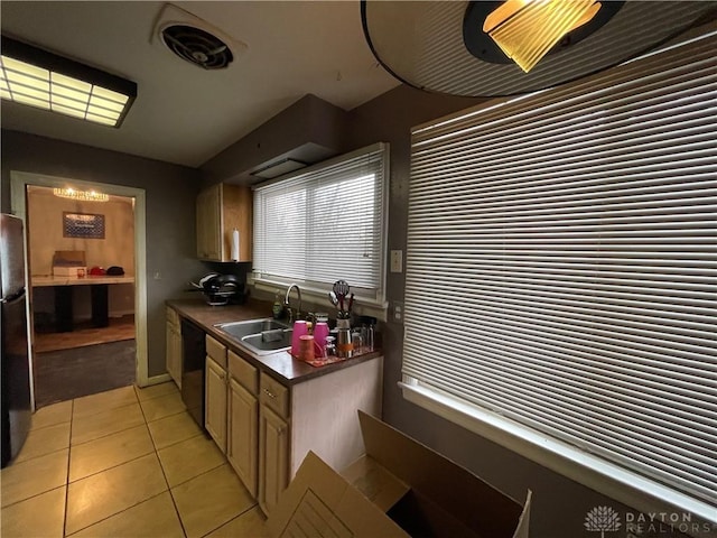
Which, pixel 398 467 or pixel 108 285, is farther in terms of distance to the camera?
pixel 108 285

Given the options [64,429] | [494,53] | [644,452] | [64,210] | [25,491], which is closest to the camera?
[494,53]

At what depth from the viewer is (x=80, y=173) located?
8.55 feet

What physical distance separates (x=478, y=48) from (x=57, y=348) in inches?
226

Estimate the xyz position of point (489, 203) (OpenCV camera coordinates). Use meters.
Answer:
(0.58, -0.29, 1.23)

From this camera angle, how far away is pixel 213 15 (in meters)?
1.15

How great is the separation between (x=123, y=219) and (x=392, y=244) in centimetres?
619

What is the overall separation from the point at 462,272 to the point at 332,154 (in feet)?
3.97

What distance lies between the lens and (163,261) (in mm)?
3113

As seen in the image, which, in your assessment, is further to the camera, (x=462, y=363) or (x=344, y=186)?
(x=344, y=186)

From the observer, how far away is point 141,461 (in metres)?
1.93

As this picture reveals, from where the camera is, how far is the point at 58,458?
1.94 m

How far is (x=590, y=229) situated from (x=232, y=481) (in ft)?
7.73

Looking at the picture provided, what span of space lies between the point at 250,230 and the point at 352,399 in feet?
6.90

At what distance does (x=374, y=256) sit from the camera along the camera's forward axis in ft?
5.61

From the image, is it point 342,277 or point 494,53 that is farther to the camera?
point 342,277

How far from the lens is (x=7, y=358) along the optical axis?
6.15 ft

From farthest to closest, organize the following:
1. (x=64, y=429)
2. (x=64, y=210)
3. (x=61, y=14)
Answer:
(x=64, y=210) > (x=64, y=429) > (x=61, y=14)

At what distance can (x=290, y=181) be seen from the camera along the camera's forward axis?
2.36 m

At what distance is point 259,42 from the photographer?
1.29 meters

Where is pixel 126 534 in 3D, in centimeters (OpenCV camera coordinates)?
(-119, 136, 143)

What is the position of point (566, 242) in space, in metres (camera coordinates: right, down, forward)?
(0.76, -0.10, 1.02)

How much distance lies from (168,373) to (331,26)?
359 cm
